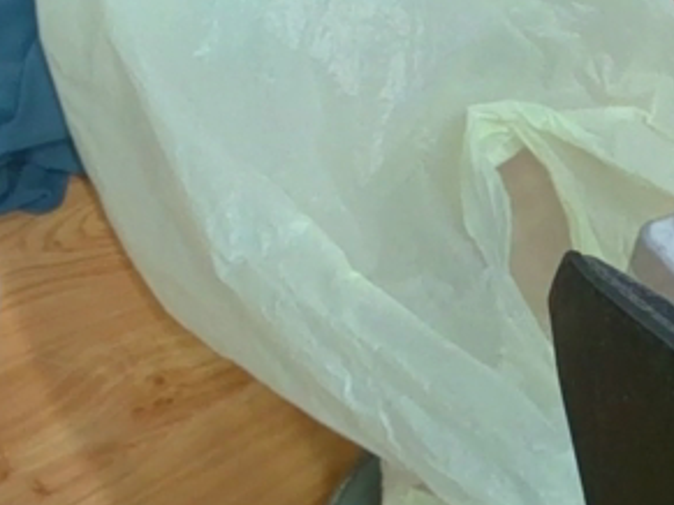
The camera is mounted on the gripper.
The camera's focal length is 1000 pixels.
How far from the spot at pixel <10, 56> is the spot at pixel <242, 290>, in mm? 231
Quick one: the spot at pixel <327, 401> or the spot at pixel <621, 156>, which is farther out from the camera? spot at pixel <621, 156>
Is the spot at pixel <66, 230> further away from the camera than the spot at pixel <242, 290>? yes
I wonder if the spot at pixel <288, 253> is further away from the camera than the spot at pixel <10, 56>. no
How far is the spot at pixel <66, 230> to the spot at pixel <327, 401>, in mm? 235
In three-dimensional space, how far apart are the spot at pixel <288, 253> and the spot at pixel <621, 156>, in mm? 239
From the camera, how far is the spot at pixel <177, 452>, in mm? 508
